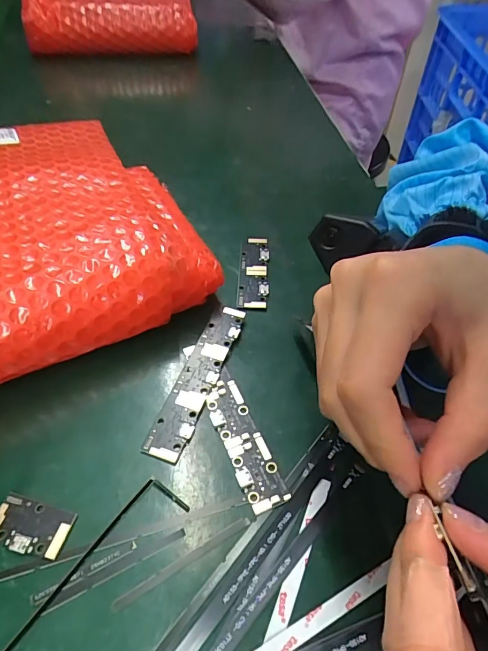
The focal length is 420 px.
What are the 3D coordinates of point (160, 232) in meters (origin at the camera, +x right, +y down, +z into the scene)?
(-0.054, -0.060, 0.272)

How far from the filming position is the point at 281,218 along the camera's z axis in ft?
1.203

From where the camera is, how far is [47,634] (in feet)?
0.571

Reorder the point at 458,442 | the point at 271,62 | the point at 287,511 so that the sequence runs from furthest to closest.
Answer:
the point at 271,62 → the point at 287,511 → the point at 458,442

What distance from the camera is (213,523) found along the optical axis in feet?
0.670

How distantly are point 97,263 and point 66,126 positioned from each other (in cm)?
18.3

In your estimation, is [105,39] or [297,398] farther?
[105,39]

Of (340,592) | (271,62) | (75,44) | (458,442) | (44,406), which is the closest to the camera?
(458,442)

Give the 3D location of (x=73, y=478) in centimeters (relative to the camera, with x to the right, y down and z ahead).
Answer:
(-8.7, 7.8, 21.5)

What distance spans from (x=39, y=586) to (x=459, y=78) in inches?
26.35

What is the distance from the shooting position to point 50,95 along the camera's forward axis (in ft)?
1.551

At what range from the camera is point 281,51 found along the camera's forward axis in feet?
1.894

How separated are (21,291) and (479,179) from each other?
0.855 ft

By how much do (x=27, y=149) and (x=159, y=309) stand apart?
7.02 inches

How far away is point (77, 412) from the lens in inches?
9.45

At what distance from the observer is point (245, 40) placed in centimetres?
57.4

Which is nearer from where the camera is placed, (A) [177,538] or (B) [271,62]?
(A) [177,538]

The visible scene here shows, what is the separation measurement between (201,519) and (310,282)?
180 millimetres

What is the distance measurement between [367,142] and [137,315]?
2.227 feet

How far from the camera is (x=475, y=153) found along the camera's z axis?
0.256 metres

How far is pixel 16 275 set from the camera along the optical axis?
0.744 ft

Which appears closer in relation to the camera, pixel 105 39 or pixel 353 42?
pixel 105 39

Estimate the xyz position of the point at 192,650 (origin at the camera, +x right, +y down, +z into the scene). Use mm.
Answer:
(-21, 132, 172)
